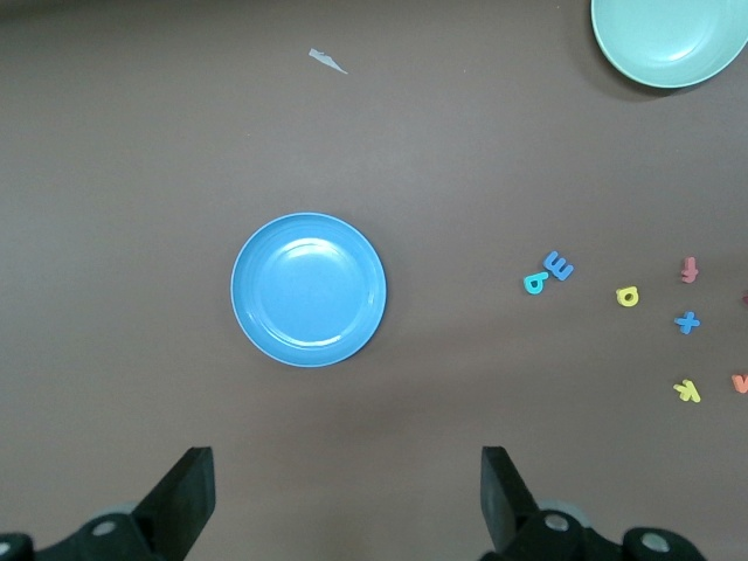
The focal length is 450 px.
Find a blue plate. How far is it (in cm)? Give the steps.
Location: (307, 279)
Endpoints: (231, 289), (386, 289)
Apparent size = 386 - 231 = 155 px
Physical size ≈ 19.7 cm
Distance = focal length · physical size / apparent size = 450 · 19.7 / 155 = 57.2 cm
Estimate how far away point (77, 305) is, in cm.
60.6
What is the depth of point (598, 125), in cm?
57.2
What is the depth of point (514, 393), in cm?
60.9
